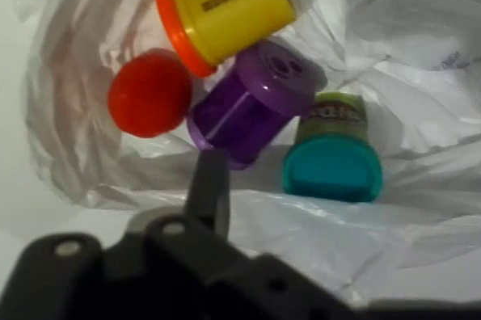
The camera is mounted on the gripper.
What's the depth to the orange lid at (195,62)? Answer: Roughly 28 cm.
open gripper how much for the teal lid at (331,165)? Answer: Roughly 5 cm.
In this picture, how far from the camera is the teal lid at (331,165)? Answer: Roughly 29 cm.
